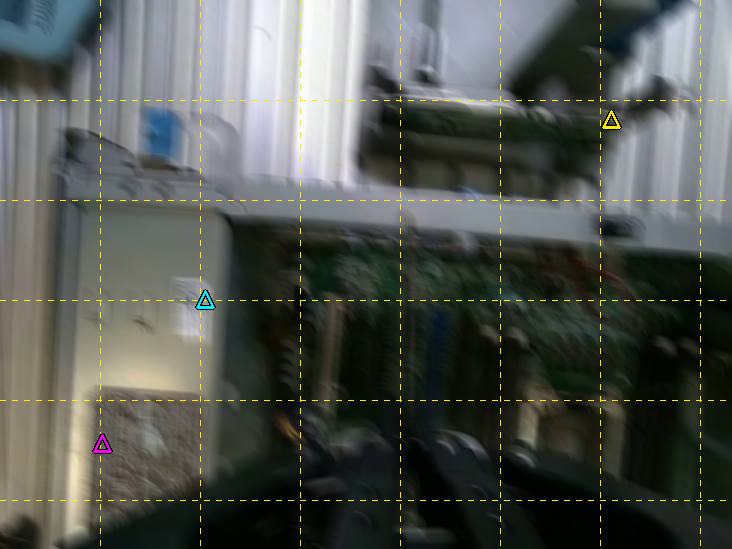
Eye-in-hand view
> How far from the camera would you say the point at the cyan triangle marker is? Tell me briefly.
19.9 centimetres or so.
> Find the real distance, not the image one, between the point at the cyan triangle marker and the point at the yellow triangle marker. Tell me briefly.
roughly 26.9 centimetres
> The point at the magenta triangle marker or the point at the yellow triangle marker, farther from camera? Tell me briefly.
I'd go with the point at the yellow triangle marker.
